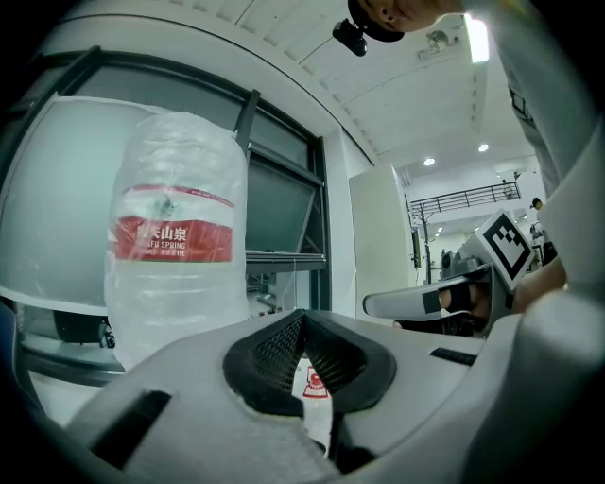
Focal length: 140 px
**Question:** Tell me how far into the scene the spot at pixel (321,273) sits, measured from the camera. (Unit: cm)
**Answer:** I'd say 136.8 centimeters.

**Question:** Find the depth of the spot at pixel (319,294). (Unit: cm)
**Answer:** Its depth is about 137.0 centimeters.

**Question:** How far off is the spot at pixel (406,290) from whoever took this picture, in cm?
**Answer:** Estimated at 11.5 centimeters.

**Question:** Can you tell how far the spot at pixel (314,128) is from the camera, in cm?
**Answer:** Close to 142.0 centimeters.

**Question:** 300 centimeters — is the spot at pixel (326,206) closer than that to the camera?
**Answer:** Yes

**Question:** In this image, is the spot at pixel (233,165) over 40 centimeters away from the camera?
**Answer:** No

